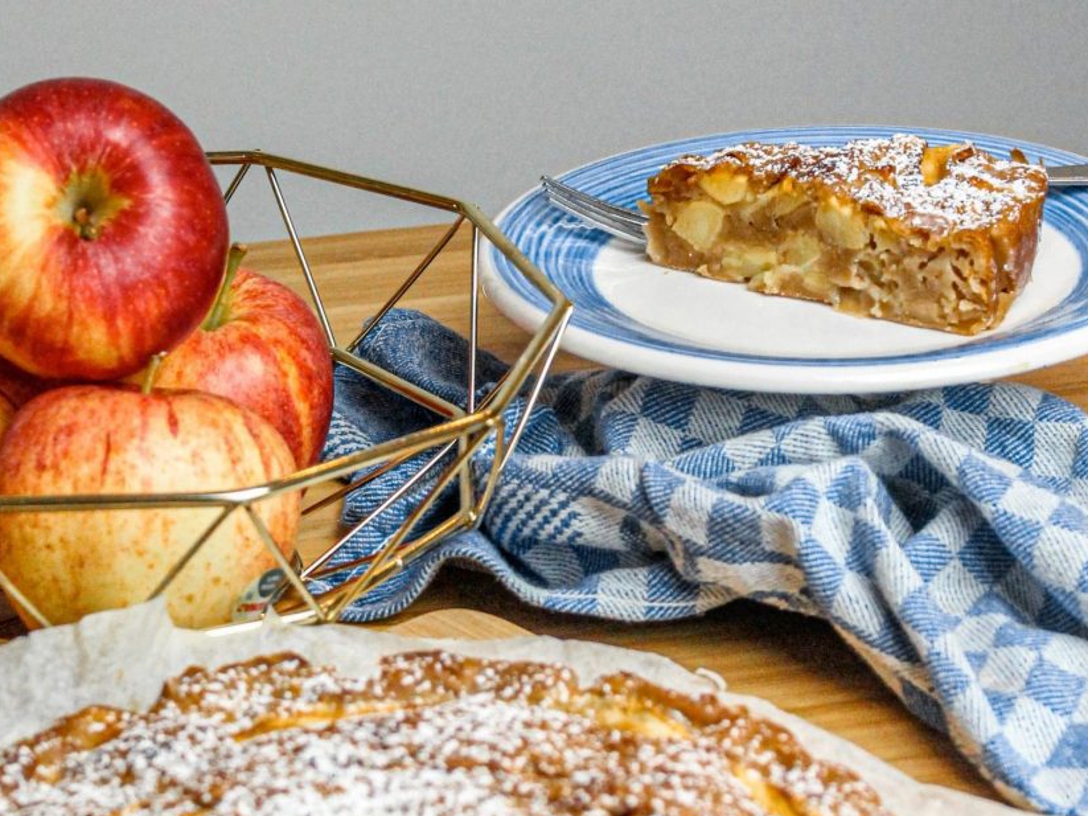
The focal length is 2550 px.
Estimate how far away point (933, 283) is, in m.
0.717
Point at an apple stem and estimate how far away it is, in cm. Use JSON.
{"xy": [225, 288], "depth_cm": 63.4}
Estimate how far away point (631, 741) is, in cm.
55.8
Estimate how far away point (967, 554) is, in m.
0.622
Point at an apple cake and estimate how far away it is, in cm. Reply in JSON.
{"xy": [857, 225], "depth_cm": 72.1}
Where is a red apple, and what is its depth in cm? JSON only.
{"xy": [135, 534], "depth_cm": 58.4}
